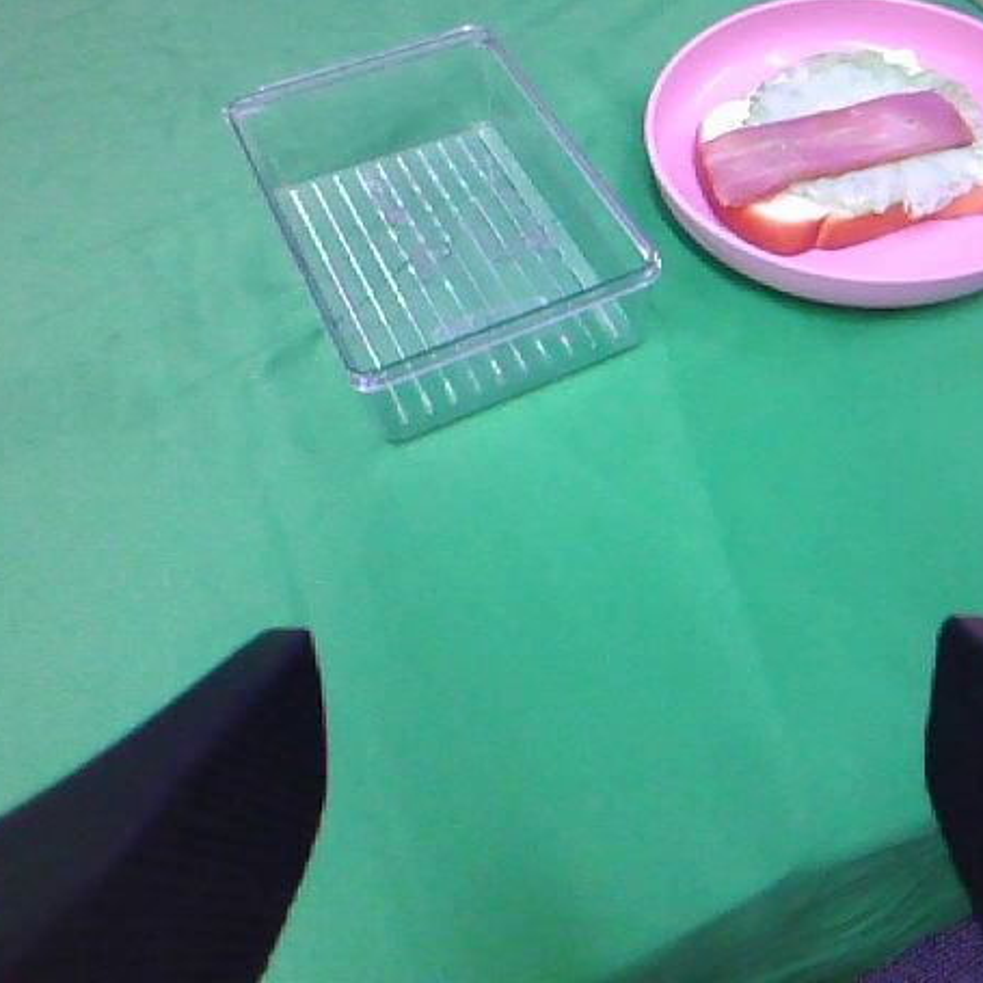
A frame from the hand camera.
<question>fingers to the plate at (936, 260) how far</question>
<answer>That's about 16.3 in.</answer>
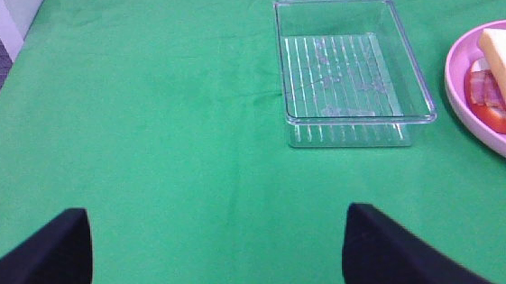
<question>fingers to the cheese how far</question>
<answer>That's about 17.6 in.</answer>
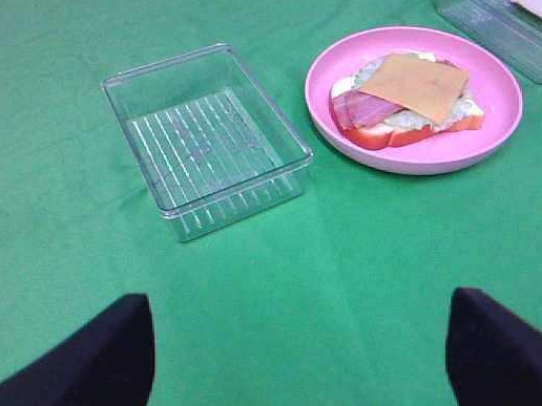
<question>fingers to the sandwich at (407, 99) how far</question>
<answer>That's about 16.2 in.</answer>
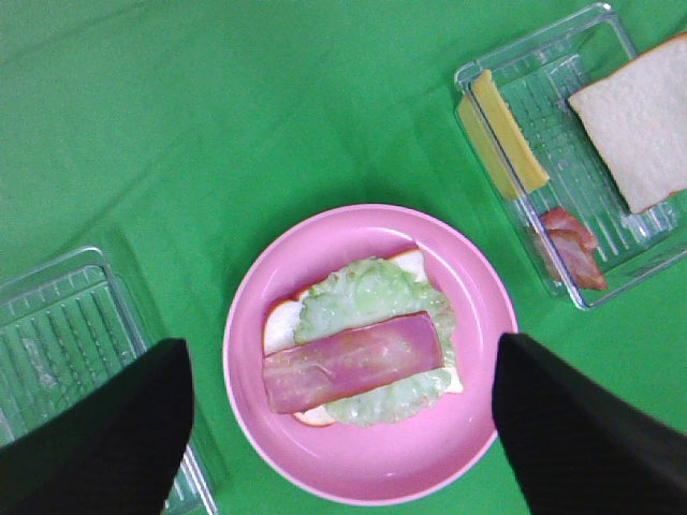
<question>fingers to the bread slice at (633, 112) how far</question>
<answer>That's about 14.6 in.</answer>
